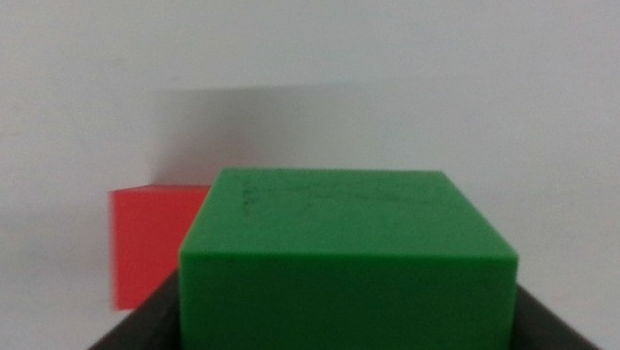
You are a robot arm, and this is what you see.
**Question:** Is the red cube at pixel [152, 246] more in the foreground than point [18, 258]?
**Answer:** Yep

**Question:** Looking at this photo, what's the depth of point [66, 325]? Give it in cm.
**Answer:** ~31.1cm

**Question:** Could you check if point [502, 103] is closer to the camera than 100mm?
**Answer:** Nope

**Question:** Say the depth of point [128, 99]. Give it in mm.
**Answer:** ~300mm

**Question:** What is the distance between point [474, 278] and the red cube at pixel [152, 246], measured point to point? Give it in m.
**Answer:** ~0.161m

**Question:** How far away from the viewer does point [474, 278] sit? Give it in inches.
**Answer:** ~3.8in

